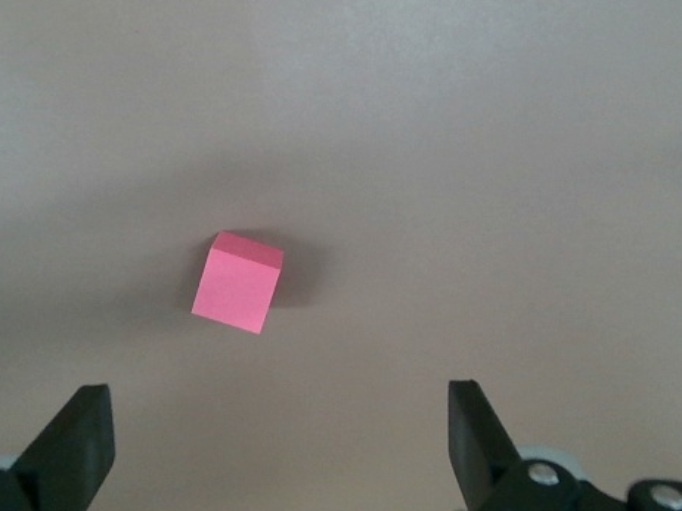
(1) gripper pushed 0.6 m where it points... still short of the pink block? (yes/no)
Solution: no
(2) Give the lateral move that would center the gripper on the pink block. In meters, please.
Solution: left: 0.048 m
